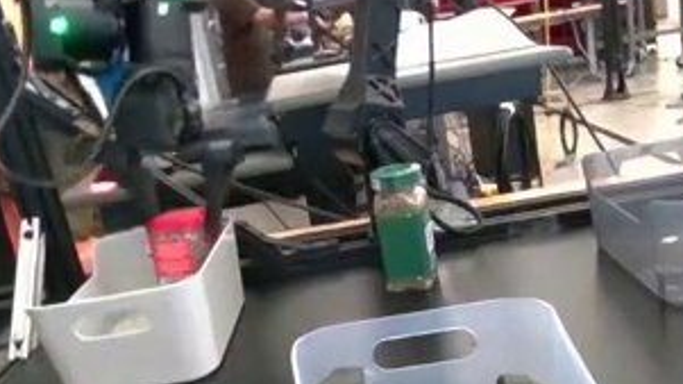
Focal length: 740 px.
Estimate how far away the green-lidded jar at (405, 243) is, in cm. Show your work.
Actual size ≈ 11.1 cm
Opposite edges: (395, 167), (412, 288)
Size in pixels = √((412 − 395)² + (288 − 167)²) = 122 px
Distance = focal length × actual size / size in pixels = 740 × 11.1 / 122 = 67.3 cm
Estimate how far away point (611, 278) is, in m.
0.61
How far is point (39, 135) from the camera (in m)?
0.72
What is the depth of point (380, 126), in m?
0.72
